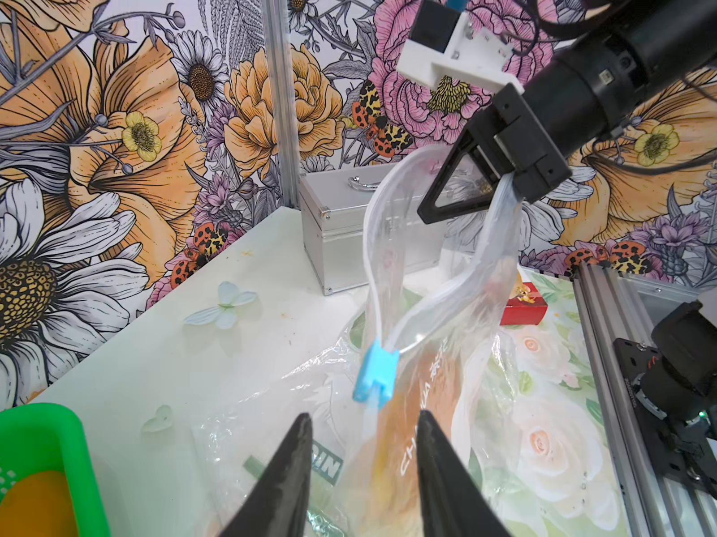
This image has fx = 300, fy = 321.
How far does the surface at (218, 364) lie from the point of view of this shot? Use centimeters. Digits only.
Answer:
45.9
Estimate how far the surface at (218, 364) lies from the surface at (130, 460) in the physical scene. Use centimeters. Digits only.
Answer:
13.5
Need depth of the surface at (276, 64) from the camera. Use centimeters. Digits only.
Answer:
66.6
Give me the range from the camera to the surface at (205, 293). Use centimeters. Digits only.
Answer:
56.7
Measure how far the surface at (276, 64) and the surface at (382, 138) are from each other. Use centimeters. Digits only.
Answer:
27.9
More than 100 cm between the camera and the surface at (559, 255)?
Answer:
No.
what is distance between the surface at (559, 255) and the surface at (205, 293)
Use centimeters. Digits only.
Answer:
75.2
